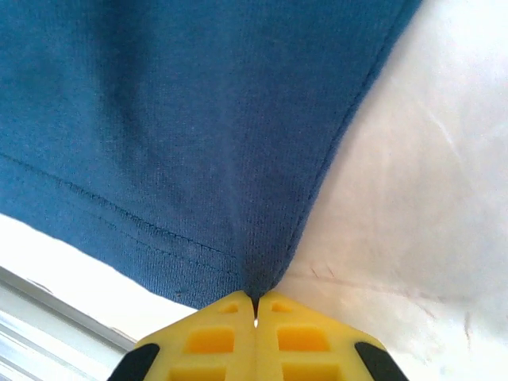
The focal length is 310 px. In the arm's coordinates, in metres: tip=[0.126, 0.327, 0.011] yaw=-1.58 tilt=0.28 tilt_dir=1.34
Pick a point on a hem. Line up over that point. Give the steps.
Hem: at (176, 258)
Spot straight below the gripper: (256, 305)
Error right in the picture ≈ -0.025 m
Error up in the picture ≈ 0.013 m
Picture right, in the arm's axes = (cos(yaw), sin(yaw)) = (cos(-1.58), sin(-1.58)) = (-0.009, -1.000)
Picture up, in the arm's axes = (-sin(yaw), cos(yaw)) = (1.000, -0.009)
Move = error right * picture right + error up * picture up = -0.025 * (-0.009, -1.000) + 0.013 * (1.000, -0.009) = (0.013, 0.025) m
New position = tip + move = (0.126, 0.327) + (0.013, 0.025) = (0.139, 0.352) m
Distance to move = sqrt(0.013^2 + 0.025^2) = 0.028 m
Lined up before the move (within 0.02 m)? 0.028 >= 0.02, so no
